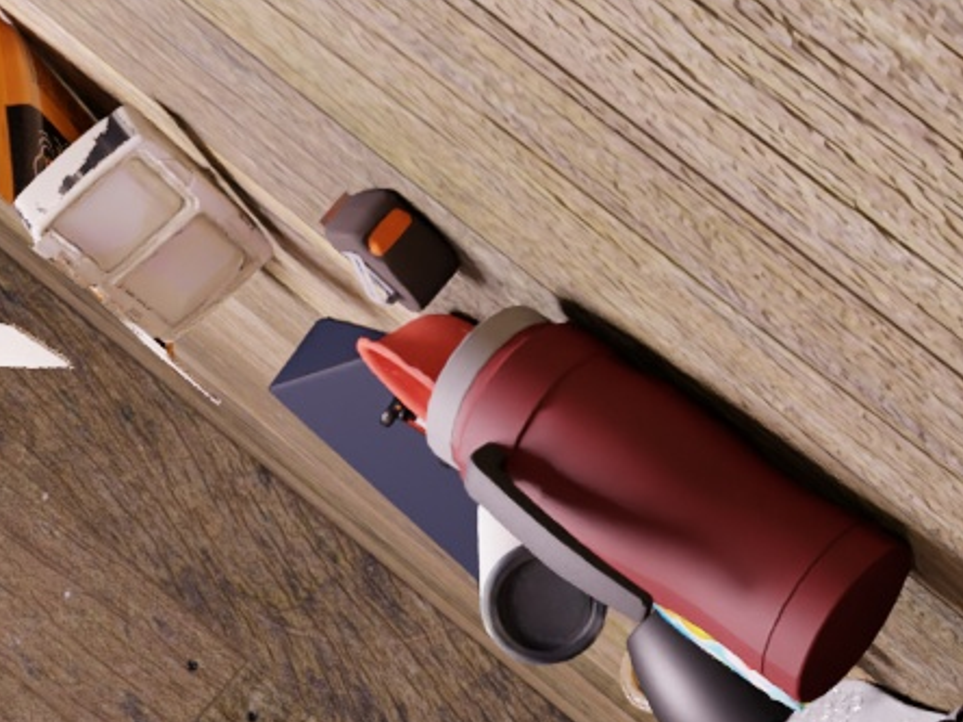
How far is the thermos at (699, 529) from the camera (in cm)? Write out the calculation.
Edge pixels: (452, 352), (873, 639)
True size across the line of sight ≈ 20.9 cm
Size in pixels = sqrt((873 - 452)^2 + (639 - 352)^2) = 510 px
Focal length ≈ 1990 px
Distance = focal length * true size / size in pixels = 1990 * 20.9 / 510 = 81.6 cm
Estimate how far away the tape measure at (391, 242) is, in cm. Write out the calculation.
Edge pixels: (336, 199), (437, 295)
True size across the line of sight ≈ 6.5 cm
Size in pixels = sqrt((437 - 336)^2 + (295 - 199)^2) = 139 px
Distance = focal length * true size / size in pixels = 1990 * 6.5 / 139 = 93.1 cm
